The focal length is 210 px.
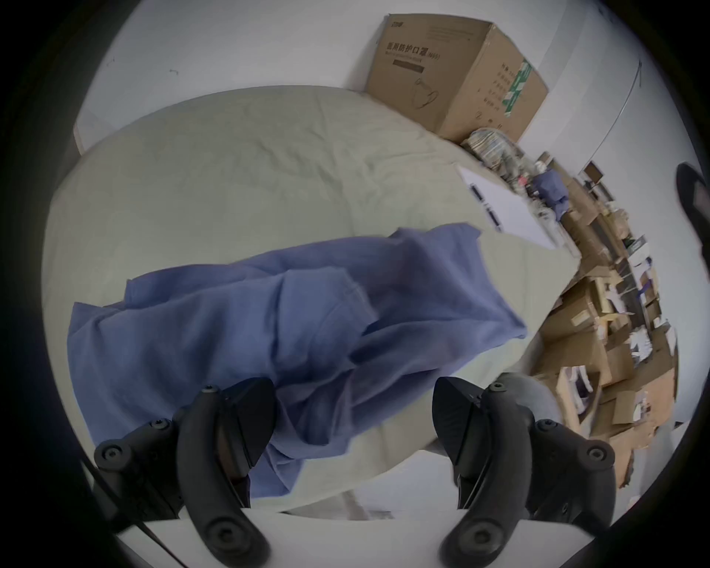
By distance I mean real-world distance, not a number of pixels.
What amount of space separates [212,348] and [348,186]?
0.802ft

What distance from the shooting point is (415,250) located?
0.595 feet

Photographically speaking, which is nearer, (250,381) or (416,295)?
(250,381)

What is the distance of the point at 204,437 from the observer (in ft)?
0.14

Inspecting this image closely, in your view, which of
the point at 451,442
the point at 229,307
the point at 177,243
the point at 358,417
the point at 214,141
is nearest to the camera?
the point at 451,442

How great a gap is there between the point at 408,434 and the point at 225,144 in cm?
46.7

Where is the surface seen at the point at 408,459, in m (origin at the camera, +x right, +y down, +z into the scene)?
(0.042, 0.139, 0.126)

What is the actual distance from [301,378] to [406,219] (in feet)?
0.72

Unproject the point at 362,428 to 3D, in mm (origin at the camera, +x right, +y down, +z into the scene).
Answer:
(5, 102, 126)

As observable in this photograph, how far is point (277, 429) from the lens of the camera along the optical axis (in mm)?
99

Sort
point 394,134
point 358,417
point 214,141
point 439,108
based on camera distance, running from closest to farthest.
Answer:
point 358,417 < point 214,141 < point 394,134 < point 439,108

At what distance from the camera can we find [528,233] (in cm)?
37.9

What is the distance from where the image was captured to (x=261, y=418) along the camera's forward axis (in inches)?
3.26

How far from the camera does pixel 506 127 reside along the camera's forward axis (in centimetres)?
55.7

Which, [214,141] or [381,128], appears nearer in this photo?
[214,141]

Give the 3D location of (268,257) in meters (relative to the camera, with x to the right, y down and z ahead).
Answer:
(-0.075, -0.024, 0.170)

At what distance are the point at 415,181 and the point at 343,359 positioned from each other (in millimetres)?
312

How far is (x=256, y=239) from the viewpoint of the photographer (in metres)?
0.19

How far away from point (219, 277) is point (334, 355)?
0.11 meters

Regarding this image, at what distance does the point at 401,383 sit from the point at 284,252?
0.14 meters

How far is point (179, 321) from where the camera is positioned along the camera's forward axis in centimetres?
10.0

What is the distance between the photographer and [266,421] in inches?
3.42
